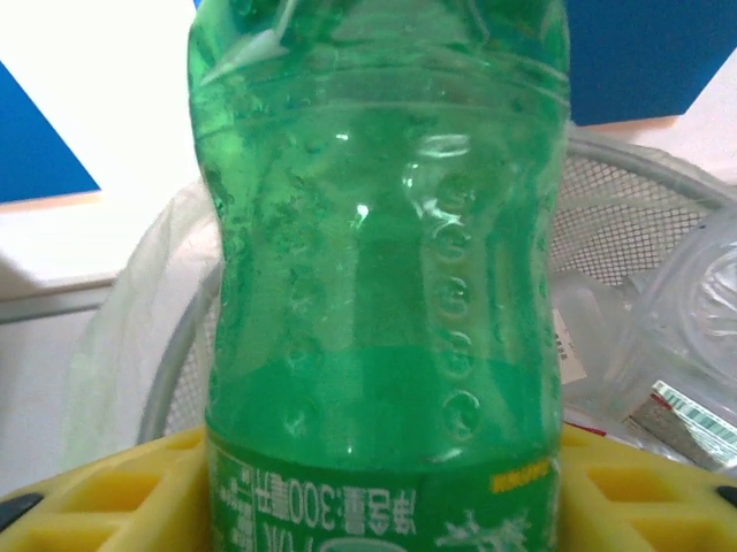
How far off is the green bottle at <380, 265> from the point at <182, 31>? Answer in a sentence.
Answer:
They're about 29.0 centimeters apart.
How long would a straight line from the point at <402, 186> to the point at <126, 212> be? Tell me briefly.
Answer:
About 42.2 centimeters.
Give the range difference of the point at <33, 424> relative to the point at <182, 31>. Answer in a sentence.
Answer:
It's 13.3 centimeters farther away.
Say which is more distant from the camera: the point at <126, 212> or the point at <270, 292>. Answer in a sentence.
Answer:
I'd go with the point at <126, 212>.
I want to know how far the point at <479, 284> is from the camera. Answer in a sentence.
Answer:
The camera is 6.4 centimeters from the point at <479, 284>.
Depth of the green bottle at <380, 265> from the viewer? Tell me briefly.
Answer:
About 6.1 centimeters.
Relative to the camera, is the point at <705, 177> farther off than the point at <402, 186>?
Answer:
Yes
